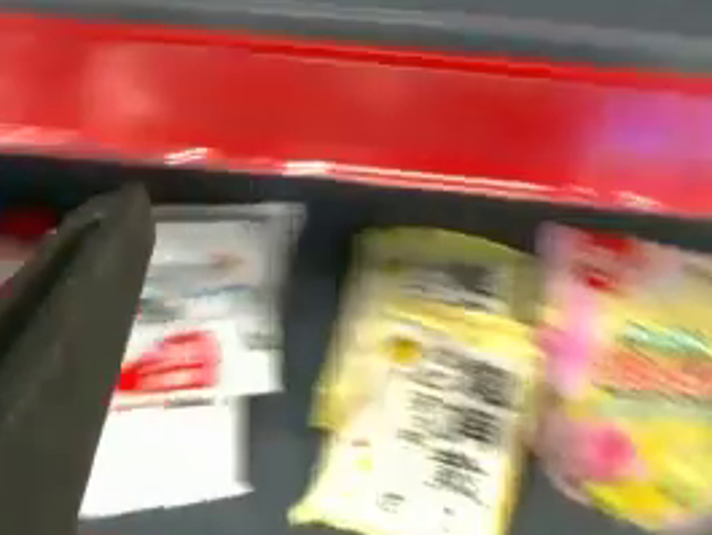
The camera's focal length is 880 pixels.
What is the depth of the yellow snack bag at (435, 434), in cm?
60.6
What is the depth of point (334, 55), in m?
0.246
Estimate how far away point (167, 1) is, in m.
0.251
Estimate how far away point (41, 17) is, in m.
0.249
